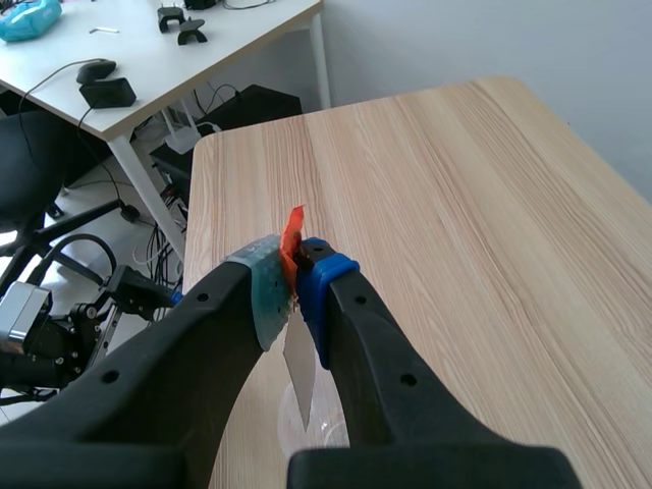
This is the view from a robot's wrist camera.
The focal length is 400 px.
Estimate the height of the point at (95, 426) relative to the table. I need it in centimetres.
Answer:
It's 34.1 centimetres up.
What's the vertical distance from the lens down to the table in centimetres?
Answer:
It's 39.4 centimetres up.
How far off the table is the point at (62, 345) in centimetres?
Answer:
Its height is 13.2 centimetres.
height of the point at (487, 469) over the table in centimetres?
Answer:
It's 34.3 centimetres up.
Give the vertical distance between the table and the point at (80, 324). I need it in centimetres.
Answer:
It's 12.9 centimetres up.
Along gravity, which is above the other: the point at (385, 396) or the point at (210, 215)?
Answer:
It's the point at (385, 396).
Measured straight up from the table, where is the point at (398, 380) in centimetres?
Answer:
Its height is 32.8 centimetres.
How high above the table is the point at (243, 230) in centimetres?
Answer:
Its height is 0.0 centimetres.
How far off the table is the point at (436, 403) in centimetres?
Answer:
It's 32.9 centimetres up.
